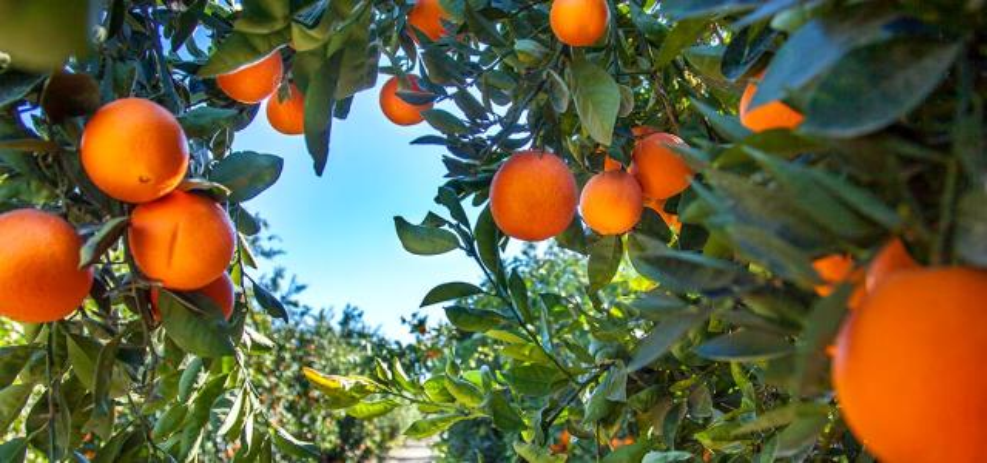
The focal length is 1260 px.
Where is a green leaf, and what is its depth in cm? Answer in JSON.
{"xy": [876, 85], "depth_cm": 60.4}
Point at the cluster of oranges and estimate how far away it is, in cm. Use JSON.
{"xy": [599, 201], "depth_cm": 112.5}
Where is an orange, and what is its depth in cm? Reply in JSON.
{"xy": [134, 150], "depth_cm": 84.5}
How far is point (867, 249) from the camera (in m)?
0.60
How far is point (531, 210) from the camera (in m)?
1.09
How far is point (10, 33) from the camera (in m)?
0.52
